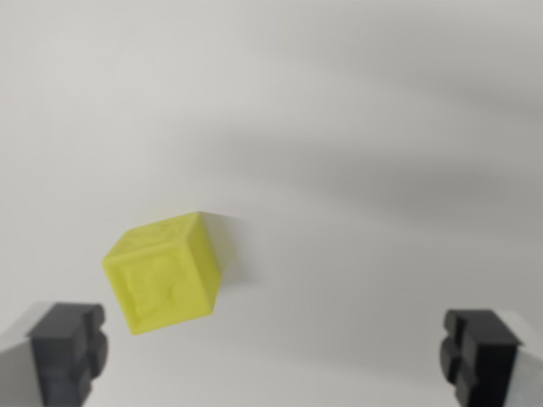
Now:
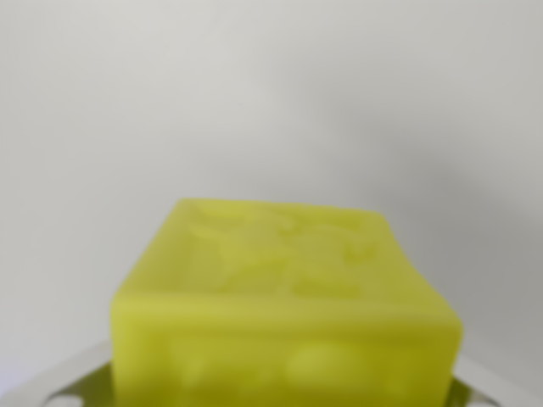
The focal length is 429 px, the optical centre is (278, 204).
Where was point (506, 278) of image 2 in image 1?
[483, 296]
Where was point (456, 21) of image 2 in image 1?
[303, 48]
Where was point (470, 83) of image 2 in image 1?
[349, 107]
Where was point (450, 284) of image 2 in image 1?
[422, 323]
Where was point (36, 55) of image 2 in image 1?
out of view
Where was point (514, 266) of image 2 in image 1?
[486, 280]
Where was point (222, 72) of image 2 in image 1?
[76, 194]
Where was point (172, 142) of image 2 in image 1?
[57, 283]
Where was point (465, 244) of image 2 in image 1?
[420, 276]
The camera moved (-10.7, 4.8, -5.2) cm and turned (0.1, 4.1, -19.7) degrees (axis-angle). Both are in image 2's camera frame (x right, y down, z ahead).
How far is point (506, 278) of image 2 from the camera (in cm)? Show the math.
In image 1: (483, 296)
Lens distortion: small
Corrected for the turn = (483, 296) rotated by (-0.1, -4.1, 19.7) degrees = (406, 351)
Shift in x = 406 - 506 = -100 px
Pixels from centre = 406 - 278 = 128 px
Depth = (focal length * move right - pixels from centre * move ahead) / shift = (429 * (-10.7) - 128 * (-5.2)) / (-100) = (-4590.3 - (-665.6)) / (-100) = -3924.7 / (-100) = 39.2 cm
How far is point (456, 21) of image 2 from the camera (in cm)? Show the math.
In image 1: (303, 48)
Lens distortion: small
Corrected for the turn = (303, 48) rotated by (-0.1, -4.1, 19.7) degrees = (324, 62)
Shift in x = 324 - 456 = -132 px
Pixels from centre = 324 - 278 = 46 px
Depth = (focal length * move right - pixels from centre * move ahead) / shift = (429 * (-10.7) - 46 * (-5.2)) / (-132) = (-4590.3 - (-239.2)) / (-132) = -4351.1 / (-132) = 33.0 cm
